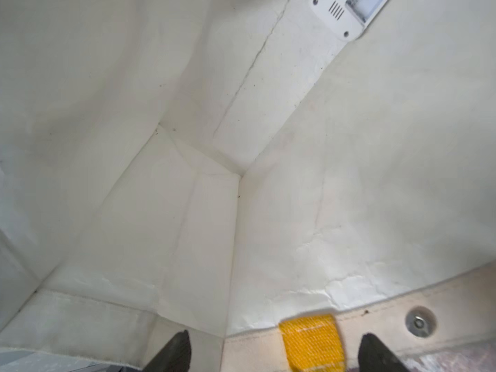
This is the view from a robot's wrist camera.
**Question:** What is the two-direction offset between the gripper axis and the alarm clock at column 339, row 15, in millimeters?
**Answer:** right by 55 millimeters, then up by 137 millimeters

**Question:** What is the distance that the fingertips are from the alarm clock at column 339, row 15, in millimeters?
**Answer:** 234 millimeters

